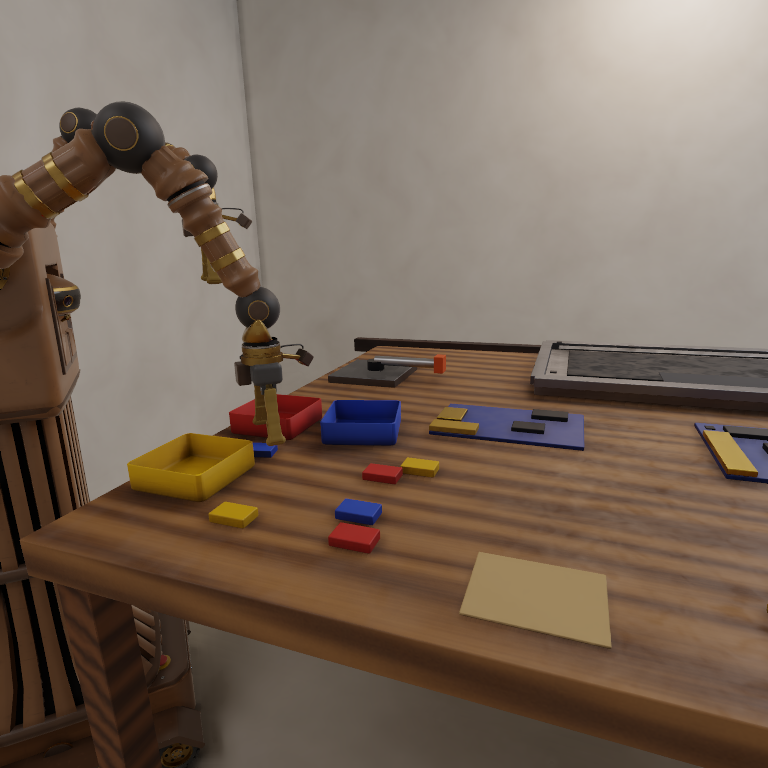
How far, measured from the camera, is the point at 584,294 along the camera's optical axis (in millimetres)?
2701

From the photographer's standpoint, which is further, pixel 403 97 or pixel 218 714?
pixel 403 97

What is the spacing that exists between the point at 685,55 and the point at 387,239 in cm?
163.9

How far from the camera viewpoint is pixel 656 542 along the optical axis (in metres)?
0.618

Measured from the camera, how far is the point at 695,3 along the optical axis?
7.334 ft

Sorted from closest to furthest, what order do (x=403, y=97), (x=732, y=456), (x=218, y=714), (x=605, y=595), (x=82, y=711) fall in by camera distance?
(x=605, y=595), (x=732, y=456), (x=82, y=711), (x=218, y=714), (x=403, y=97)

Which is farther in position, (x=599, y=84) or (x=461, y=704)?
(x=599, y=84)

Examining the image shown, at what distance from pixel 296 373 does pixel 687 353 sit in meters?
2.502

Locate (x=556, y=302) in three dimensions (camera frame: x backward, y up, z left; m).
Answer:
(-2.761, 0.443, -0.937)

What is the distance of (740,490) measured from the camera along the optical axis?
0.737 metres

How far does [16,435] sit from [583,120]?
2.666m

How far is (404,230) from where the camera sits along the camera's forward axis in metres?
2.947

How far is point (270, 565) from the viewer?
0.594 m

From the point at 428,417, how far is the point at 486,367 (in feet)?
1.538

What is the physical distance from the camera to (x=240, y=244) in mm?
3129

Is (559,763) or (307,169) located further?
(307,169)

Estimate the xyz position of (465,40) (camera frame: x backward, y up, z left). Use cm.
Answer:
(-258.3, 174.6, -41.4)

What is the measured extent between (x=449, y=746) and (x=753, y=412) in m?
1.005

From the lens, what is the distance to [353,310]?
3.191 m

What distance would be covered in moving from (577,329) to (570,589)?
2.437 metres

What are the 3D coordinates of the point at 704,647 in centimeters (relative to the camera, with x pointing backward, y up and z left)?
(-46.0, -23.8, -29.0)

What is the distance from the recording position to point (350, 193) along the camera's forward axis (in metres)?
3.001

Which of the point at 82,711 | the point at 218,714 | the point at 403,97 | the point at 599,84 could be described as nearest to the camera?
the point at 82,711
